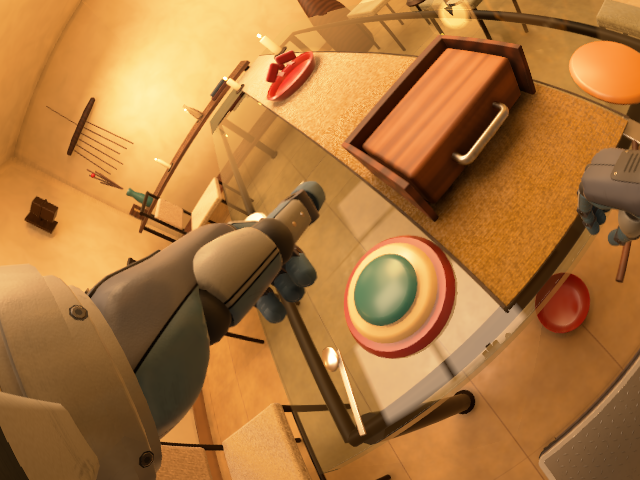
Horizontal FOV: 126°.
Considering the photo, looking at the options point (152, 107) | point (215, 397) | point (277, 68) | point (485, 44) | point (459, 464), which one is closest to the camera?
point (485, 44)

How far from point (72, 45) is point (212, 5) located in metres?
1.739

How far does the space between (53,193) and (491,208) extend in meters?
4.126

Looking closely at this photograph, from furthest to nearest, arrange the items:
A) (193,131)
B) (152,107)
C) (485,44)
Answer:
(152,107)
(193,131)
(485,44)

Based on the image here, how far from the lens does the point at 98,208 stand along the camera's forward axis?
2990mm

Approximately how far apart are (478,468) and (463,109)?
116.8cm

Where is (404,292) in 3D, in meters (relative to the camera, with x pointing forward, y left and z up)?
(0.397, -0.121, -0.075)

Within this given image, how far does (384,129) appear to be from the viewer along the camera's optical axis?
47.7 centimetres

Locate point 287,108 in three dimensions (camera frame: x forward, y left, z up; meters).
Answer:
(1.093, 0.132, 0.535)

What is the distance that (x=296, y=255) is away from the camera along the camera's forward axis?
159mm

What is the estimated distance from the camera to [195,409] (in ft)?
6.553

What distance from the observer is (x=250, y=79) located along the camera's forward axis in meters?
1.944

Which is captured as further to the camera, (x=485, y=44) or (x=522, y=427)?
(x=522, y=427)

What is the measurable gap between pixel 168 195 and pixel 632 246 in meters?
4.359

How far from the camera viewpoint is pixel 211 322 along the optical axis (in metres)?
0.073

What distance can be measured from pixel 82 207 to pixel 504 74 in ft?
13.303

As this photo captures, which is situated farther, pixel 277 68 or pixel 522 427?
pixel 277 68

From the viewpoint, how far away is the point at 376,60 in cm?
77.2

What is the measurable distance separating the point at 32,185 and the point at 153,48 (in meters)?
2.194

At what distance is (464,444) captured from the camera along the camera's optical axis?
814 millimetres

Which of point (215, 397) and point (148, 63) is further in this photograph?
point (148, 63)

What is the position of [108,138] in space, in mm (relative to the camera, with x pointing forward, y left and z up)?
(2752, 2601, 1248)

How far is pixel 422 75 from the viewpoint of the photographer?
1.559 ft
